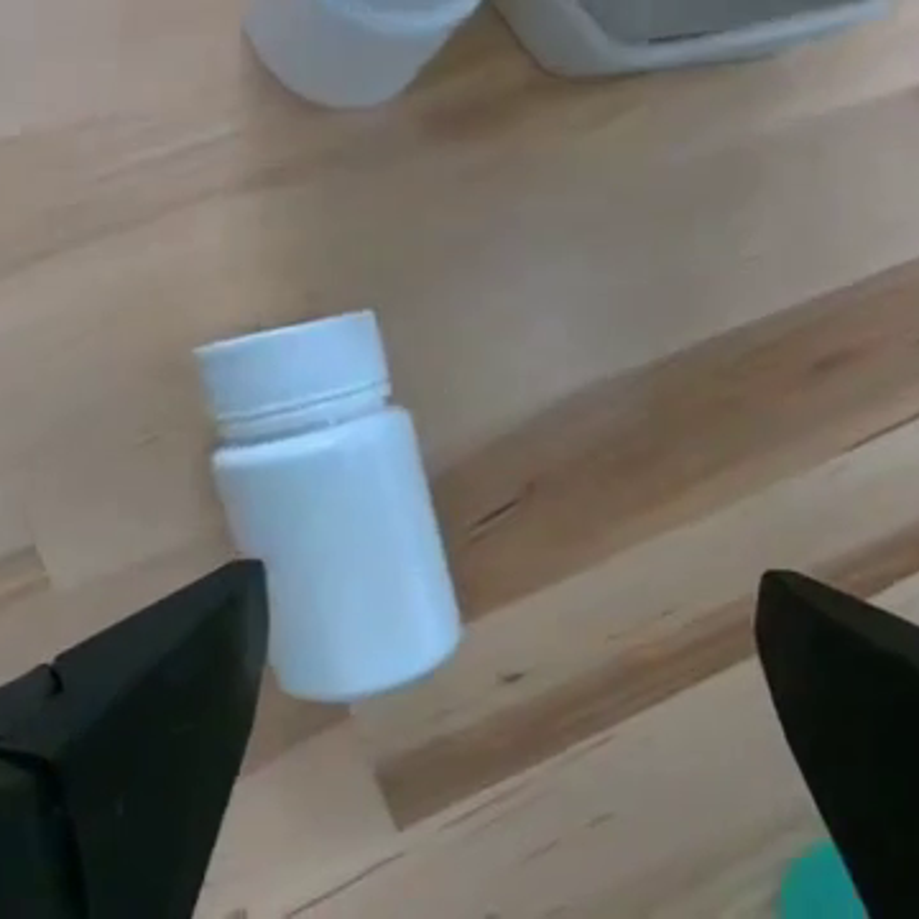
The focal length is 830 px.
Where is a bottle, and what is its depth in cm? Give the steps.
Pixel: (317, 460)
Opposite edges: (284, 329), (373, 693)
Apparent size = √((373 − 284)² + (693 − 329)²) = 375 px
True size ≈ 7.0 cm
Depth = focal length × true size ÷ apparent size = 830 × 7.0 ÷ 375 = 15.5 cm
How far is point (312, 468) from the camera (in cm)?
14.9
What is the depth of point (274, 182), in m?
0.176
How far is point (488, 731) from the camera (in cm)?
20.9
